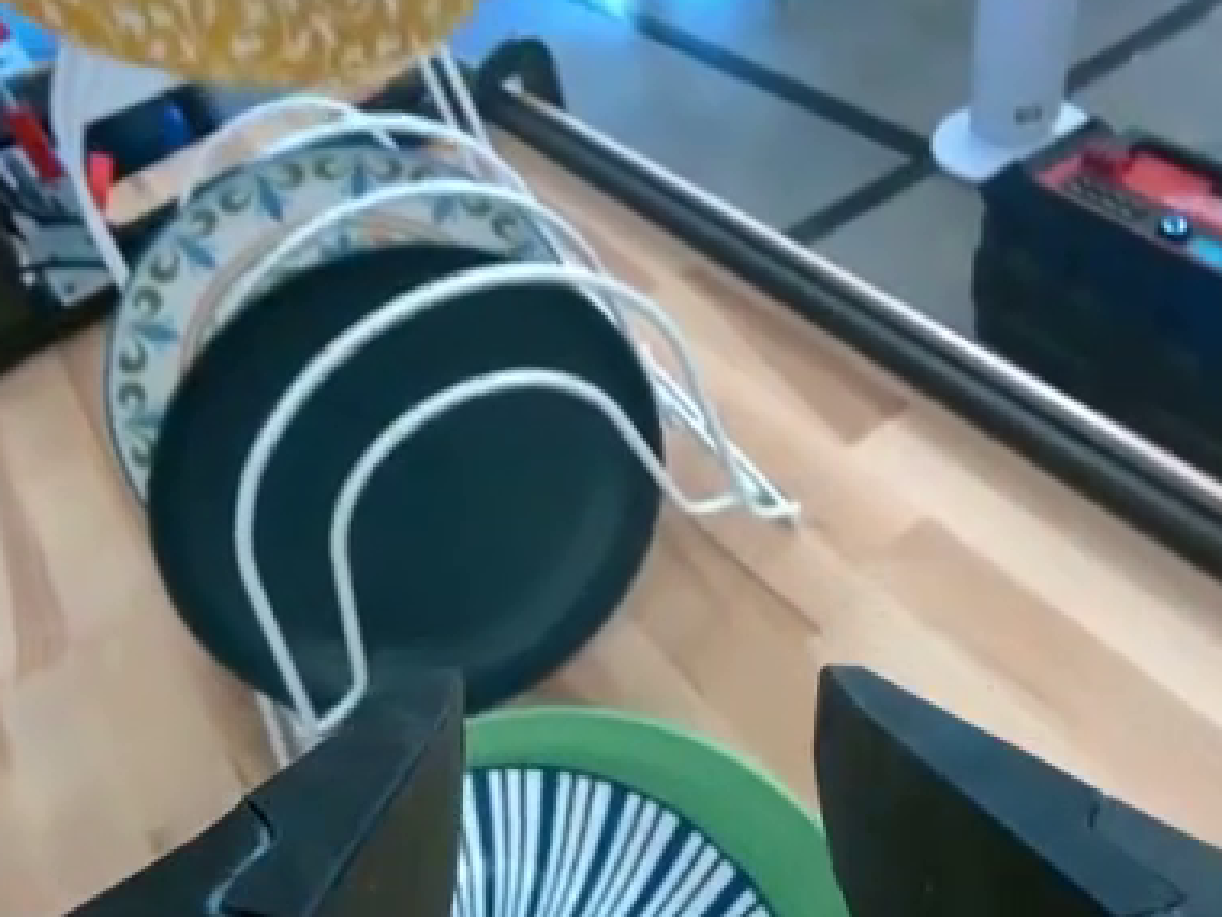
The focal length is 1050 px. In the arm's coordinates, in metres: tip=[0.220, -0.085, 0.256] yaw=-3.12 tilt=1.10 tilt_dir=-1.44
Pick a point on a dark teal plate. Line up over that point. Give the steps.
Dark teal plate: pixel (410, 493)
Where the gripper would land: below the picture
Offset right in the picture ≈ -0.111 m
Offset up in the picture ≈ 0.207 m
Picture right, in the arm's axes = (cos(yaw), sin(yaw)) = (cos(-3.12), sin(-3.12)) = (-1.000, -0.022)
Picture up, in the arm's axes = (-sin(yaw), cos(yaw)) = (0.022, -1.000)
Move = offset right × picture right + offset up × picture up = -0.111 × (-1.000, -0.022) + 0.207 × (0.022, -1.000) = (0.116, -0.205) m
Goal = tip + move = (0.220, -0.085) + (0.116, -0.205) = (0.336, -0.290) m
Length of the move = √(0.116² + (-0.205)²) = 0.236 m
Lined up already (within 0.02 m)? 0.236 ≥ 0.02, so no
